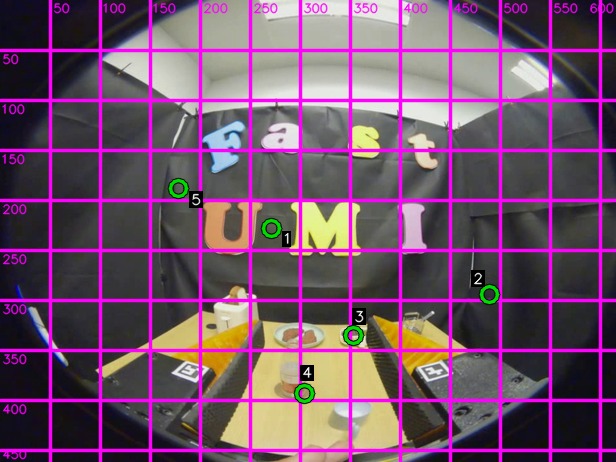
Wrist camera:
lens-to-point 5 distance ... 98.8 centimetres
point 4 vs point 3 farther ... point 3
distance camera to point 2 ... 79.5 centimetres
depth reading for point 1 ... 100.5 centimetres
